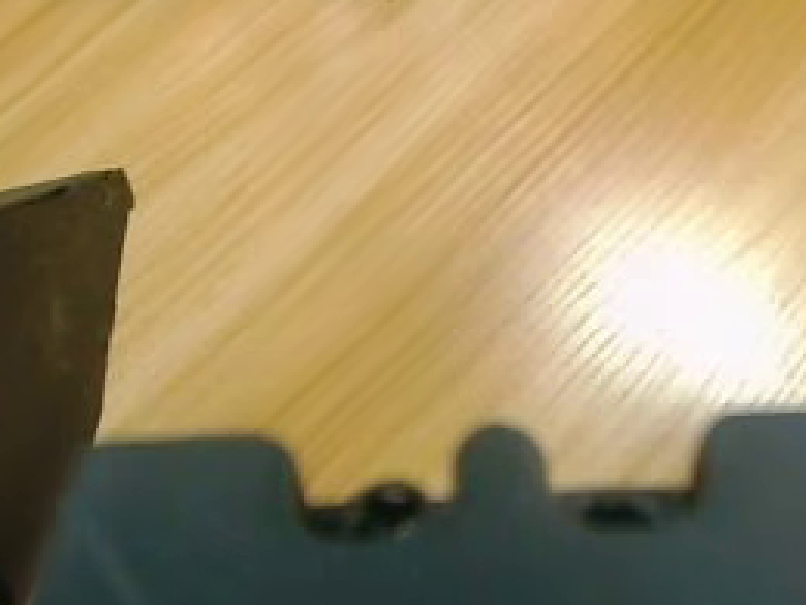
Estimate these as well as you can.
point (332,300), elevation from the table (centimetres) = 0.0
